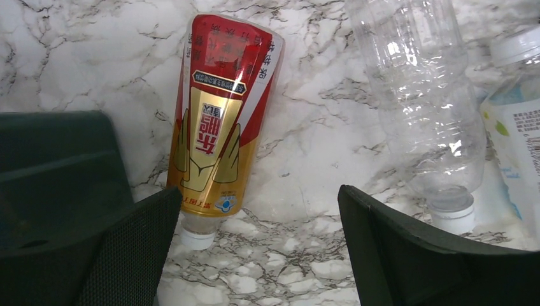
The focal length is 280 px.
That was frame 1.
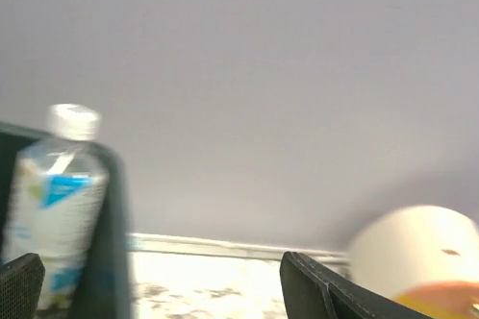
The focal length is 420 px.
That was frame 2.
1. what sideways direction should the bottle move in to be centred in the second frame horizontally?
right
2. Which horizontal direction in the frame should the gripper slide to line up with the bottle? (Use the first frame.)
right
